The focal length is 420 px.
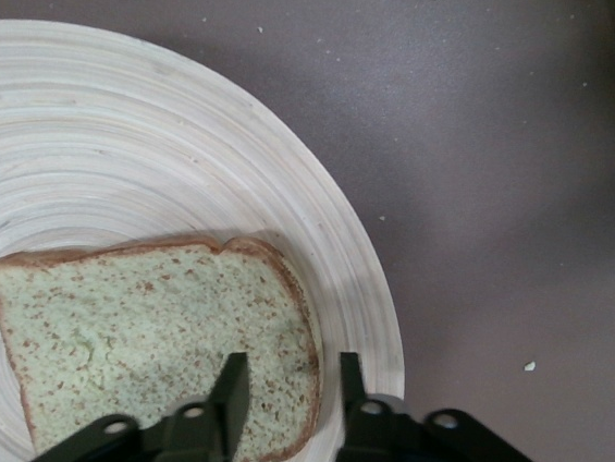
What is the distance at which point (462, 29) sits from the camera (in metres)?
0.19

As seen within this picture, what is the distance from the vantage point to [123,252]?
18.3 cm

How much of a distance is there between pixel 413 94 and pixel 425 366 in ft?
0.44

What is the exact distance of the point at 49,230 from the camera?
196mm

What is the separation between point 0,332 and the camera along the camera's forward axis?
0.19 metres

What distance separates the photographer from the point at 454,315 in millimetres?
209

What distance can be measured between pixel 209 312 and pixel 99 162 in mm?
80

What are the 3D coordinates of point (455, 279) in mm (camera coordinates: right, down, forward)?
(73, 24, 207)

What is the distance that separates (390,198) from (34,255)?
0.17 meters

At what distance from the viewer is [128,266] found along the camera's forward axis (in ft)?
0.60

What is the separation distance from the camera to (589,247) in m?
0.20

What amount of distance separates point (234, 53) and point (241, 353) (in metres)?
0.13

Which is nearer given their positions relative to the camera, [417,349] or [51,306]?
[51,306]

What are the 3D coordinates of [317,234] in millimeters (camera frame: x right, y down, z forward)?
(4, 1, 171)

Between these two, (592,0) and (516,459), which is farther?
(592,0)

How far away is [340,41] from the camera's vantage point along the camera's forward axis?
0.19 metres

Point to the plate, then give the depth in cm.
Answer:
[89, 121], 17.4 cm

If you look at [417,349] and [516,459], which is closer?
[516,459]
